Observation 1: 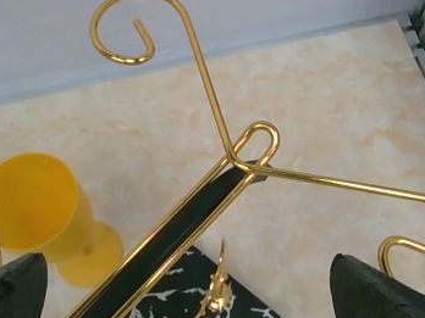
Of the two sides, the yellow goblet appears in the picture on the left.
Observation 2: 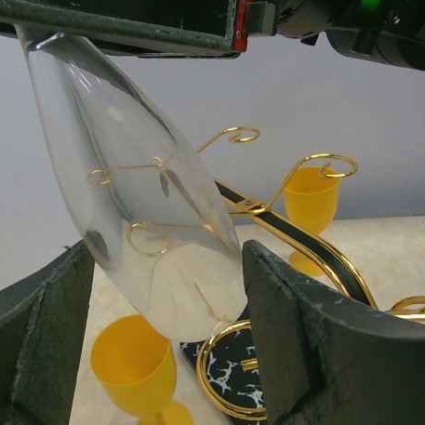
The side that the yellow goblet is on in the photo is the left.
